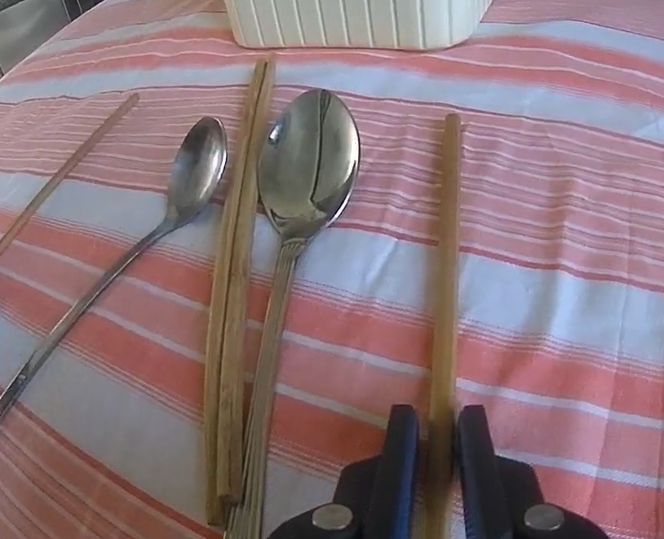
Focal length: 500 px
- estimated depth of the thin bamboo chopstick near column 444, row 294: 14.8 cm
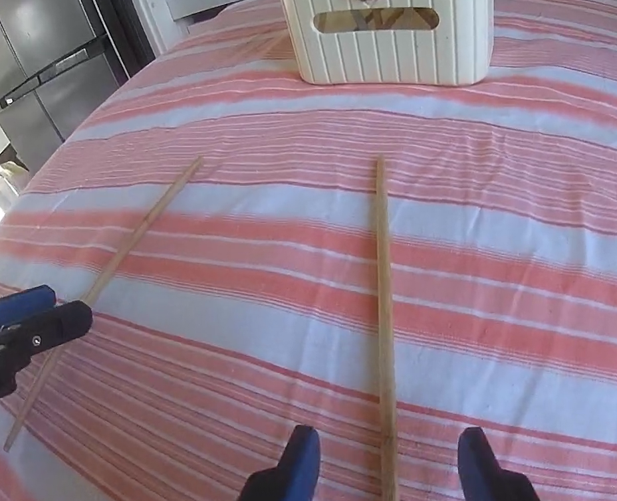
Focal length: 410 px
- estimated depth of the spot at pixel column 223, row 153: 29.5 cm
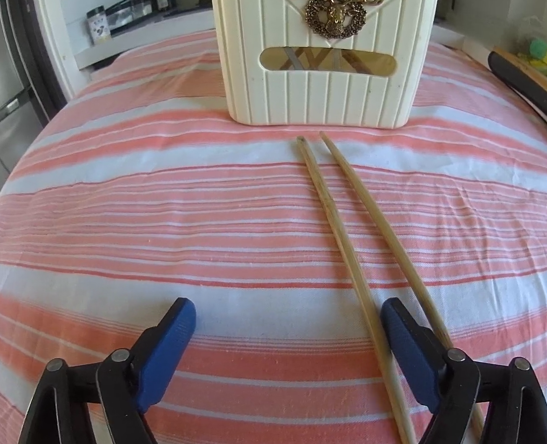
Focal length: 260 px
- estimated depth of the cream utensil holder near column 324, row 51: 14.5 cm
